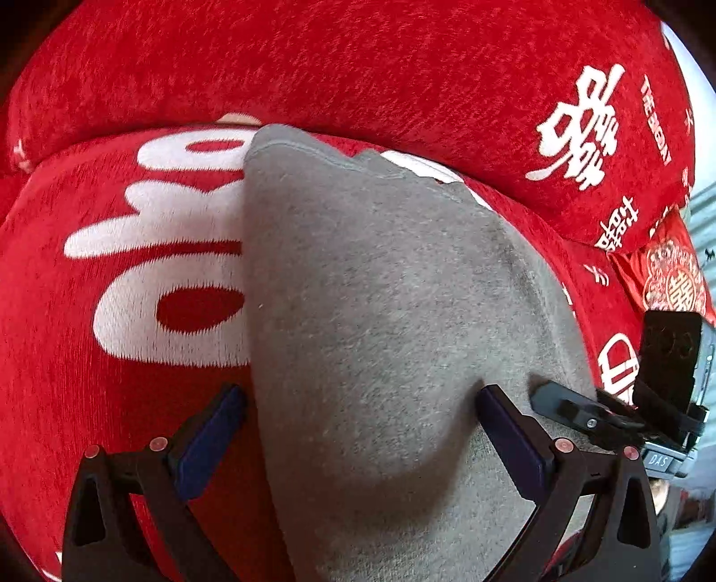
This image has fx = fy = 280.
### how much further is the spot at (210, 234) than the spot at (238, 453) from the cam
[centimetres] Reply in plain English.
It's 3.7 centimetres deeper.

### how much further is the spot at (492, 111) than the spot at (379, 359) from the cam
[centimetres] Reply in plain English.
It's 6.9 centimetres deeper.

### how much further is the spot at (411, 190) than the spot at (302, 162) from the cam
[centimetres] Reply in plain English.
It's 2.7 centimetres deeper.

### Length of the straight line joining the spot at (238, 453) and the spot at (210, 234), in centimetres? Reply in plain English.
About 11.1 centimetres.

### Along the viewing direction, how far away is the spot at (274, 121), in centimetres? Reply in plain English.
It's 17.6 centimetres away.

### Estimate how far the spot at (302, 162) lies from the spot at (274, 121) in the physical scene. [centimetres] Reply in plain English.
That's roughly 10.0 centimetres.

